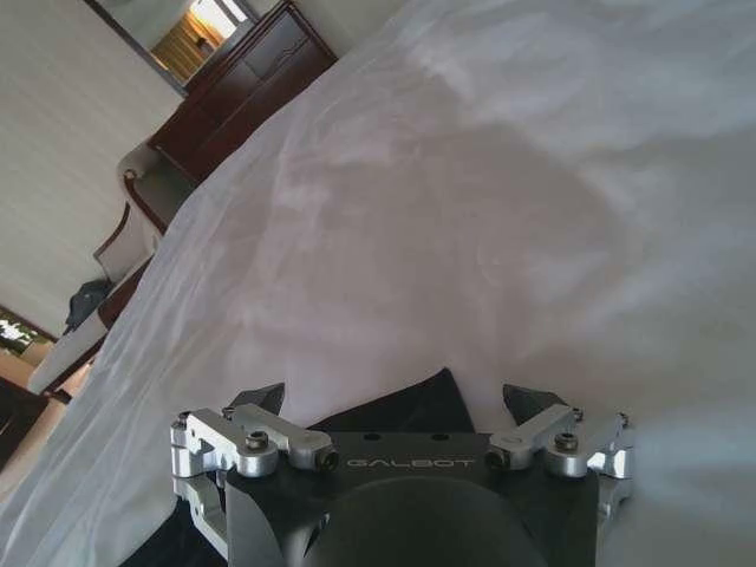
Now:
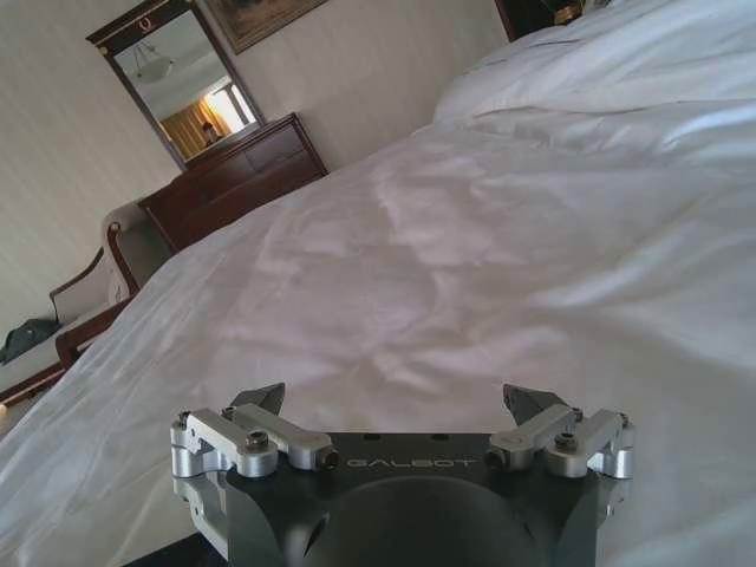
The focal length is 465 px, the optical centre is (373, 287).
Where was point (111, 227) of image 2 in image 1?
[126, 176]
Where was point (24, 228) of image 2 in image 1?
[47, 194]
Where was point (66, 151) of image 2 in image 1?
[60, 102]
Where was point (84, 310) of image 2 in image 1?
[130, 264]
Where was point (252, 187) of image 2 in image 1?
[260, 98]
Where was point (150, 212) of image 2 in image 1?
[162, 150]
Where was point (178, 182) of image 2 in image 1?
[183, 110]
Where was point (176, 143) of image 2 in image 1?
[173, 67]
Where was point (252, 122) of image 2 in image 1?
[243, 20]
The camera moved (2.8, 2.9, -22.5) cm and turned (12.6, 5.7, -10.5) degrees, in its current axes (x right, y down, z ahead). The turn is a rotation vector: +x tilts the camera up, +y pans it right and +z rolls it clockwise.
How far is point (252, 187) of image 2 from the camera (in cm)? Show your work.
Same point in image 1: (260, 98)
Lens distortion: small
Corrected for the turn = (260, 98) rotated by (-12.6, -5.7, 10.5) degrees = (245, 185)
Shift in x = 245 - 252 = -7 px, too small to triangulate
Depth: about 298.4 cm
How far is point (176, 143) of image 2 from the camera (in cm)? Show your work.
Same point in image 1: (173, 67)
Lens distortion: small
Corrected for the turn = (173, 67) rotated by (-12.6, -5.7, 10.5) degrees = (169, 141)
Shift in x = 169 - 176 = -7 px, too small to triangulate
Depth: about 324.0 cm
